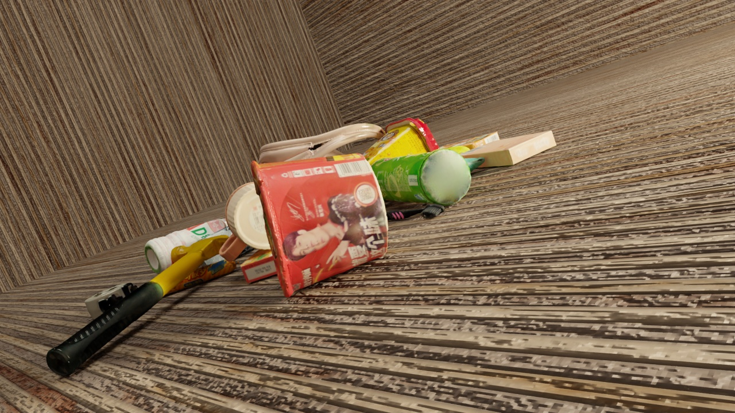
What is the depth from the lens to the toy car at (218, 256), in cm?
85.7
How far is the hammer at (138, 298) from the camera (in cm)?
65.8
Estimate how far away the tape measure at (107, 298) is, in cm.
79.6
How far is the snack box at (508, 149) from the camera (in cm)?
84.3
